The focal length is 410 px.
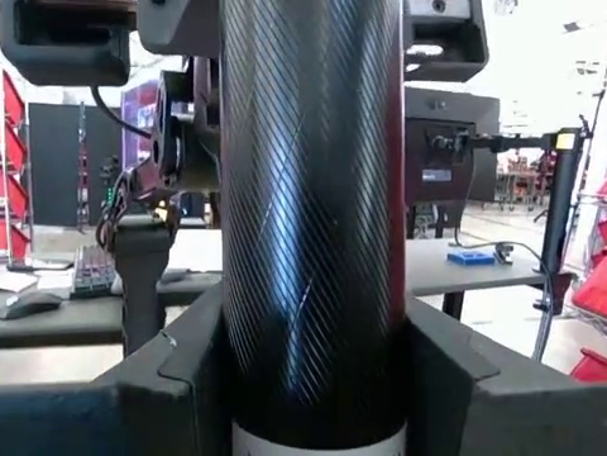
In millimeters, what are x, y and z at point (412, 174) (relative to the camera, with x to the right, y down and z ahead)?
(325, -162, 1267)

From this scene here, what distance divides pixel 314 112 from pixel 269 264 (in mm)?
27

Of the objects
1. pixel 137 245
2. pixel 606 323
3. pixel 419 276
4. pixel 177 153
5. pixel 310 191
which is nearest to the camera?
pixel 310 191

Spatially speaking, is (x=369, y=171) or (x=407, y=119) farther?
(x=407, y=119)

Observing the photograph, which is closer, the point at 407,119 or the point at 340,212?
the point at 340,212

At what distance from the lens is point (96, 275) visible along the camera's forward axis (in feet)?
3.345

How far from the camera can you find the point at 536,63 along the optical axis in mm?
3690

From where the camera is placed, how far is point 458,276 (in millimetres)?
1106

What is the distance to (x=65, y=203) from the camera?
3.926 m

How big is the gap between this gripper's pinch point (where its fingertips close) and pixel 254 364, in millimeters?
36

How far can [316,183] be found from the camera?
7.1 centimetres

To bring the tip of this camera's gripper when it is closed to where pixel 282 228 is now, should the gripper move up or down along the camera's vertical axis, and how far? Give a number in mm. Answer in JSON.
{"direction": "up", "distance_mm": 18}

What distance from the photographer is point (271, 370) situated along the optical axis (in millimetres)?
74

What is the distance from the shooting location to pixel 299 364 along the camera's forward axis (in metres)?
0.072

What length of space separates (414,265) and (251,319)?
115.1cm

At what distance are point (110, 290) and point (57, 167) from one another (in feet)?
11.799

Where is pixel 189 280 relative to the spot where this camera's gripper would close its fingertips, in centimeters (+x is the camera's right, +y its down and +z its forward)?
(-25.3, 9.7, 77.3)

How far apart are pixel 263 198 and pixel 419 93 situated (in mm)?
1305

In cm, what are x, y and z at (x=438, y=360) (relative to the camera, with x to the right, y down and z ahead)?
(2.2, 2.2, 7.0)

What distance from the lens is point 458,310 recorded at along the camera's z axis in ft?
4.961

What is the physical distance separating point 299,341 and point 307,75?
0.046 metres

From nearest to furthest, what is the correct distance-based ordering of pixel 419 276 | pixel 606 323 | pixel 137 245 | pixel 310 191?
pixel 310 191 → pixel 137 245 → pixel 419 276 → pixel 606 323

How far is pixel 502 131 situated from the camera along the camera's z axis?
53.48 inches

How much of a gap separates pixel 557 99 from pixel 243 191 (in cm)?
437.6

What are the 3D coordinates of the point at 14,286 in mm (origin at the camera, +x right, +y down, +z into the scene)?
(-713, 146, 946)

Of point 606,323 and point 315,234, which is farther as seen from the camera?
point 606,323

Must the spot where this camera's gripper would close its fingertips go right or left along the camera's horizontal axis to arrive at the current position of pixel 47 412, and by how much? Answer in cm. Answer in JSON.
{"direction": "left", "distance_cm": 2.2}
